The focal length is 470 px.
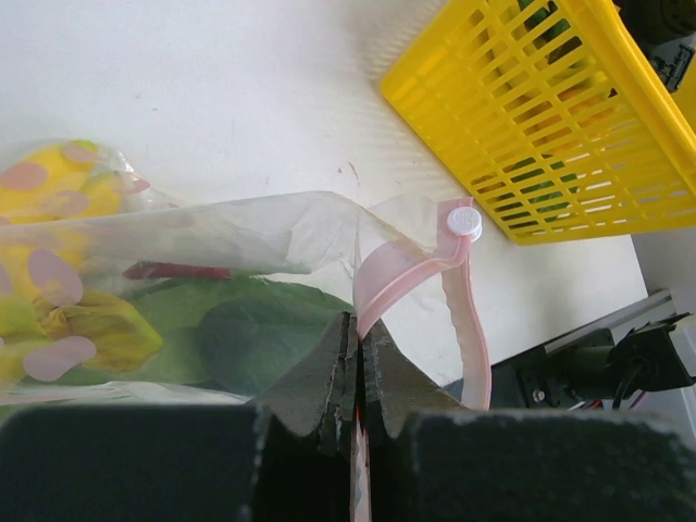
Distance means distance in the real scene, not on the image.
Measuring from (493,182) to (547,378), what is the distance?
0.24m

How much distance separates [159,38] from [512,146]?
1.069 ft

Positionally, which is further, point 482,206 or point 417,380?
point 482,206

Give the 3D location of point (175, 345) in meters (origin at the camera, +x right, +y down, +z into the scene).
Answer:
(-0.099, 0.048, 0.273)

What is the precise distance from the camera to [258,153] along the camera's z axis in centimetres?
42.4

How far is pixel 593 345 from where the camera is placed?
1.977 ft

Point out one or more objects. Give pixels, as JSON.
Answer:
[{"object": "pink zipper strip", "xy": [410, 266]}, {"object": "white slider", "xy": [463, 223]}]

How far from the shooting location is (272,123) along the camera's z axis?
1.428 feet

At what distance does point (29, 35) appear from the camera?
1.166 ft

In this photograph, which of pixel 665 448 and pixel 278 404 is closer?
pixel 665 448

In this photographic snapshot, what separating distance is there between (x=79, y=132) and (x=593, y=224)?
0.46m

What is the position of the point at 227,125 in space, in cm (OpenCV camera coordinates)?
(-10.5, -11.9, 41.5)

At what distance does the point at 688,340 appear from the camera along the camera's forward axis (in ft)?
1.27

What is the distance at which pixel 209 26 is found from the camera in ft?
1.39

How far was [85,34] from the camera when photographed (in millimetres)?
373

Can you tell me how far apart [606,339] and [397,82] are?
44.1 centimetres

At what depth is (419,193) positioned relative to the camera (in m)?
0.51
